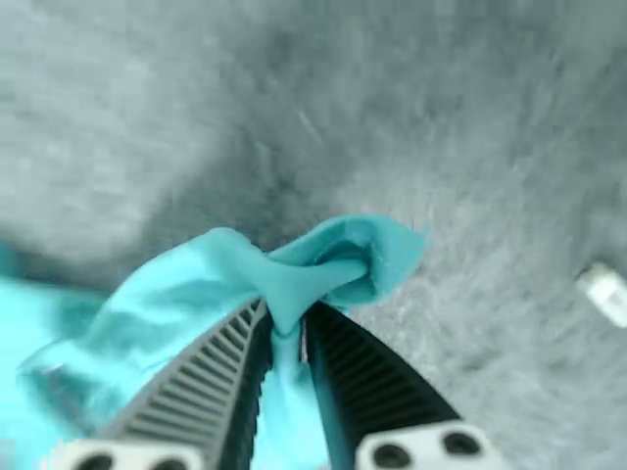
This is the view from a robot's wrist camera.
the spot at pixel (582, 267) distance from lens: 0.160m
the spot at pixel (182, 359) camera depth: 0.100m
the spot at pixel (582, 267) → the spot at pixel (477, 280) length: 0.036m
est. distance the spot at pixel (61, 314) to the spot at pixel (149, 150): 0.078m
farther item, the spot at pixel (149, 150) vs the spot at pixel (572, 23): the spot at pixel (149, 150)
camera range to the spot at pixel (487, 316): 0.172m
